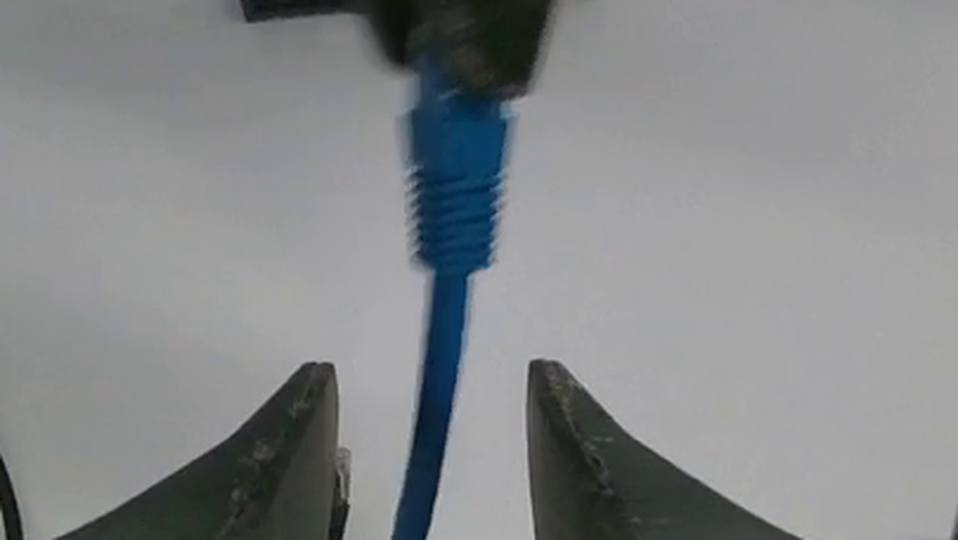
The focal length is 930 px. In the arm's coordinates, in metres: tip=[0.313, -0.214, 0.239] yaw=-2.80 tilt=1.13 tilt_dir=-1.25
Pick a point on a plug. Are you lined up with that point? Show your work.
Plug: at (457, 188)
Going straight down, the gripper lands at: (408, 458)
Offset right in the image ≈ 0.002 m
Offset up in the image ≈ 0.021 m
Image right, in the arm's axes = (cos(yaw), sin(yaw)) = (cos(-2.80), sin(-2.80)) = (-0.942, -0.335)
Image up, in the arm's axes = (-sin(yaw), cos(yaw)) = (0.335, -0.942)
Move = offset right × image right + offset up × image up = 0.002 × (-0.942, -0.335) + 0.021 × (0.335, -0.942) = (0.005, -0.020) m
Target = tip + move = (0.313, -0.214) + (0.005, -0.020) = (0.318, -0.234) m
Distance to move = √(0.005² + (-0.020)²) = 0.021 m
Lined up (within 0.02 m)? 0.021 ≥ 0.02, so no
